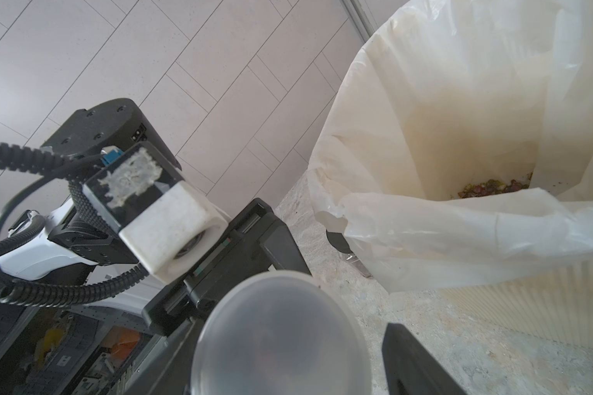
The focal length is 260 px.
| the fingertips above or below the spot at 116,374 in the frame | above |
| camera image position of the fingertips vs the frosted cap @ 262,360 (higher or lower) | higher |
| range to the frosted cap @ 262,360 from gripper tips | 18mm |
